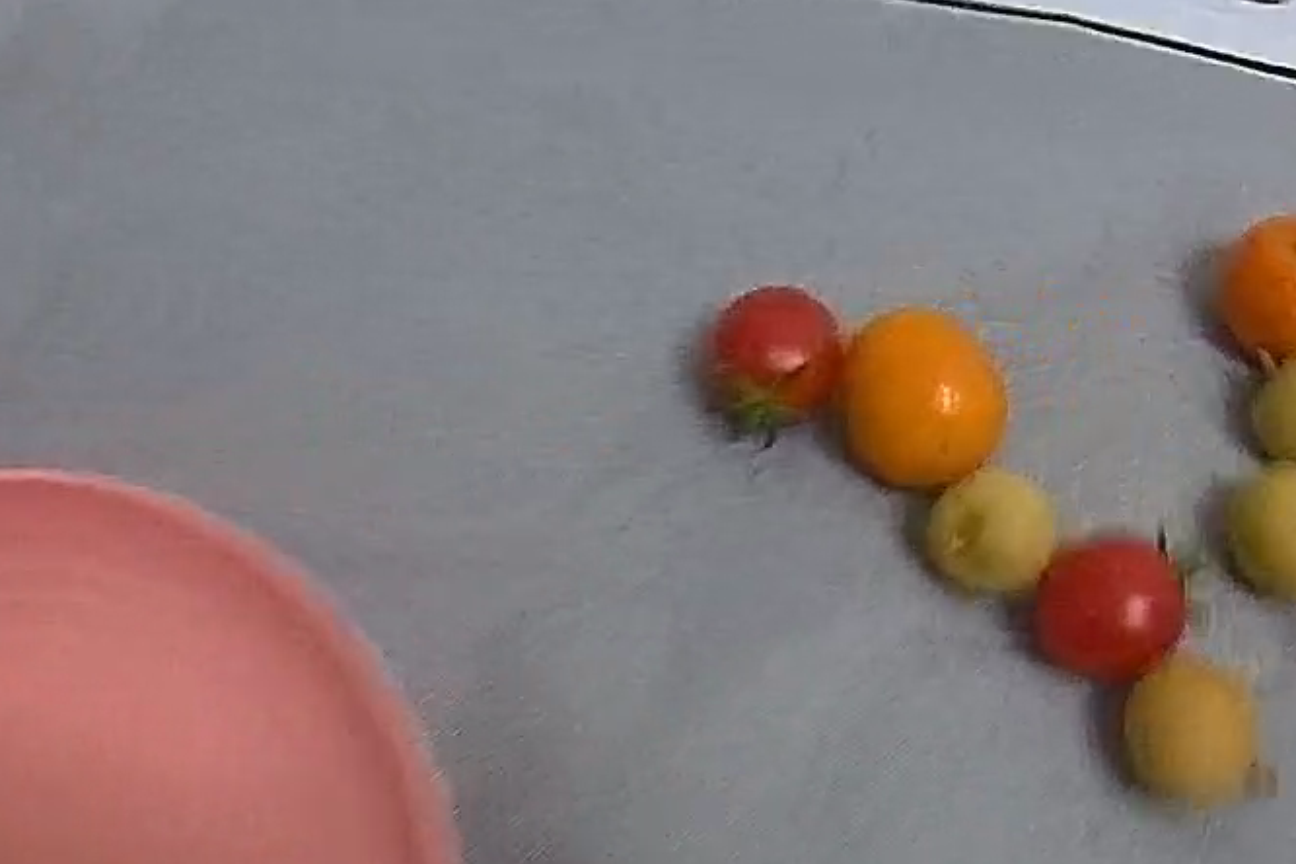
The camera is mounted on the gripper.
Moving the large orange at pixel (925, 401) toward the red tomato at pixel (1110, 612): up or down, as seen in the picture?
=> down
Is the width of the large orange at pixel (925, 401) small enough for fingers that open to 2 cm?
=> no
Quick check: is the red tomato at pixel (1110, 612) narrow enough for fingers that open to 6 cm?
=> yes
